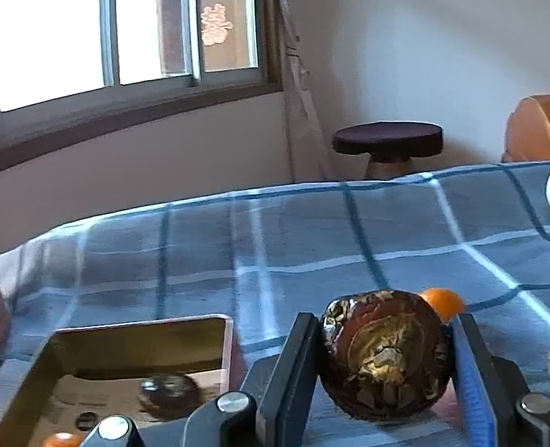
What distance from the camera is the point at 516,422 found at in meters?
0.065

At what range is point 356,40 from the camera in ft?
8.009

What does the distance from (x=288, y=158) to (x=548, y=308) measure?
2.386 meters

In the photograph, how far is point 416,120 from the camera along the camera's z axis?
2456 mm

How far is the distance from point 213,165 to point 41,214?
37.41 inches

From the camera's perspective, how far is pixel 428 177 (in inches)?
18.21

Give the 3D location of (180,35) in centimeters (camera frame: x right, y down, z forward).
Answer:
(-49.5, -87.6, 179.3)

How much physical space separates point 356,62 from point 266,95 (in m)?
0.670

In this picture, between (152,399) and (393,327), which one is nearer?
(393,327)

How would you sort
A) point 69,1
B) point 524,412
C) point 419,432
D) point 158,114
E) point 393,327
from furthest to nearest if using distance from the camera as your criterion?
point 158,114
point 69,1
point 419,432
point 393,327
point 524,412

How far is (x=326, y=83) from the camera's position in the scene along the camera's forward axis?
2.638 metres

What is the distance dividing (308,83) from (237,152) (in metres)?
0.850

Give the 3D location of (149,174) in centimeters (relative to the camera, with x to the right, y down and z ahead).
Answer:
(-50.2, -18.7, 156.8)

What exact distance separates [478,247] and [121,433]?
395 millimetres

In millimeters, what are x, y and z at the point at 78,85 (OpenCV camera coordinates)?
(-754, -487, 1334)

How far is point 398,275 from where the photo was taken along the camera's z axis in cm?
36.8

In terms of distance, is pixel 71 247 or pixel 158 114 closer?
pixel 71 247

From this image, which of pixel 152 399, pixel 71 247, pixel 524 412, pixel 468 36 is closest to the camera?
pixel 524 412

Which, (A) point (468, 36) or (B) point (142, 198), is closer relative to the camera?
(B) point (142, 198)

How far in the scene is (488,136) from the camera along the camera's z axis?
226.8cm

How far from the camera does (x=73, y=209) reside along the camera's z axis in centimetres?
125.3

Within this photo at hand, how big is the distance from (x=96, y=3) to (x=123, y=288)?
1.398 m

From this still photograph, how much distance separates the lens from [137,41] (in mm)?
1560
